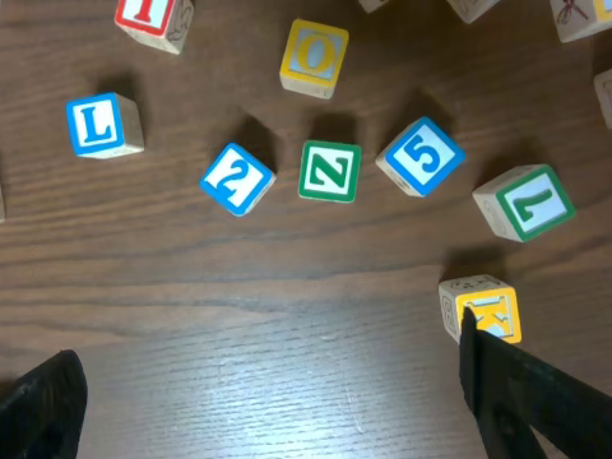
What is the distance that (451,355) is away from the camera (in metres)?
0.26

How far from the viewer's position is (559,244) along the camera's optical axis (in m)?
0.25

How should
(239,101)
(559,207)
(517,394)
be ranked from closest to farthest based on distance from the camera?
1. (517,394)
2. (559,207)
3. (239,101)

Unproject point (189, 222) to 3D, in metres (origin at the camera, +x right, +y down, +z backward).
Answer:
(-0.073, -0.004, -0.251)

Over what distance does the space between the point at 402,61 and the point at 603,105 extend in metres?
0.11

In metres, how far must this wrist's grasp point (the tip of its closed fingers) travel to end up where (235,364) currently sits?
0.18

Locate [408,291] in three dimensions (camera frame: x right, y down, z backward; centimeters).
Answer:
(6.1, 3.7, -25.6)

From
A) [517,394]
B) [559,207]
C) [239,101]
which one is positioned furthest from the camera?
[239,101]

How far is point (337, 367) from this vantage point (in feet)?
0.85

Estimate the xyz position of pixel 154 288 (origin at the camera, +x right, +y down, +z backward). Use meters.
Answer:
(-0.097, 0.038, -0.256)

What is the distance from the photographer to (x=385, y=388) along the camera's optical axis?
10.31 inches

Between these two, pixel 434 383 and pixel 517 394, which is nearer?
pixel 517 394

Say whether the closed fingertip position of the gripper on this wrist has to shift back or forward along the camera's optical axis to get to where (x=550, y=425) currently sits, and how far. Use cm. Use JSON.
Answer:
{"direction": "back", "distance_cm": 1.9}

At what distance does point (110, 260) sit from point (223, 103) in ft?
0.40

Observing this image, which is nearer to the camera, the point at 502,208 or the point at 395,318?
the point at 502,208

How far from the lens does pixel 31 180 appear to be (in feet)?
0.81

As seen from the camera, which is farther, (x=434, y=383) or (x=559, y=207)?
(x=434, y=383)

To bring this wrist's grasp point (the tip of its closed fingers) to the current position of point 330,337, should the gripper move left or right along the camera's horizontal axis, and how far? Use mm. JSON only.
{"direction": "right", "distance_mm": 25}

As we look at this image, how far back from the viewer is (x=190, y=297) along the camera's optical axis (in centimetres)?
25.6

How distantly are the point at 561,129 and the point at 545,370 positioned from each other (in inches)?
8.35

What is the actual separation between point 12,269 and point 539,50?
34.8 cm

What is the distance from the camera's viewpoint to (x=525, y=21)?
0.24 m

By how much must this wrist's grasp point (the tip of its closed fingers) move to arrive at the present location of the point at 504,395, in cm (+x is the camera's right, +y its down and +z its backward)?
(5.0, -0.1, 0.7)

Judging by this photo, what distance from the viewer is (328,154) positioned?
0.22m

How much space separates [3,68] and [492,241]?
0.32 metres

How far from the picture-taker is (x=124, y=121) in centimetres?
21.9

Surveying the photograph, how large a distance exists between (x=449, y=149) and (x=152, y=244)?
0.589 feet
